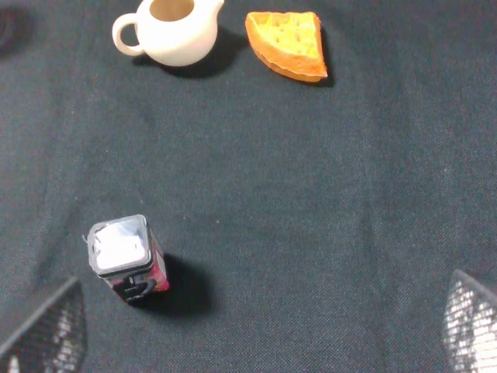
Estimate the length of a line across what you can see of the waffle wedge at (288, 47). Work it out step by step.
Physical size ≈ 7.7 cm
Edge pixels: (251, 47), (321, 47)
Size in the image = 321 - 251 = 70 px
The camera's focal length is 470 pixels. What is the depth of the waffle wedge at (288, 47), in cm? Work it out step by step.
Distance from the camera = focal length * physical size / size in the image = 470 * 7.7 / 70 = 51.7 cm
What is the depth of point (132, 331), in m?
0.389
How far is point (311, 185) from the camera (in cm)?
45.3
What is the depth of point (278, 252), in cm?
42.0
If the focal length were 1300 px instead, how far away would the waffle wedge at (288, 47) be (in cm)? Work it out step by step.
Distance from the camera = focal length * physical size / size in the image = 1300 * 7.7 / 70 = 143.0 cm
